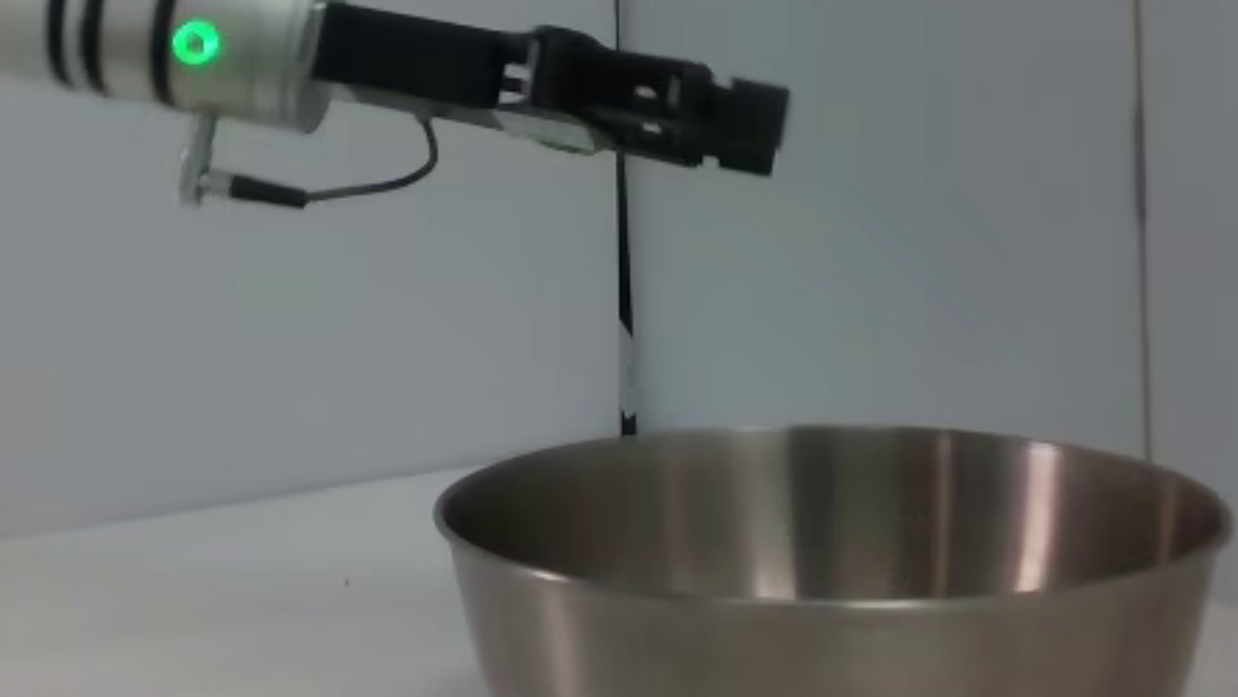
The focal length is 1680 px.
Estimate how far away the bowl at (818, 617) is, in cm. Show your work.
Real size ≈ 18.8 cm
Edges: (469, 618), (1200, 618)
Size in the image = 1200 - 469 = 731 px
Distance from the camera = focal length * real size / size in the image = 1680 * 18.8 / 731 = 43.2 cm
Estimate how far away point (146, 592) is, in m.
0.75
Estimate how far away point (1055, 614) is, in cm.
40.5
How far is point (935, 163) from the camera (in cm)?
81.1
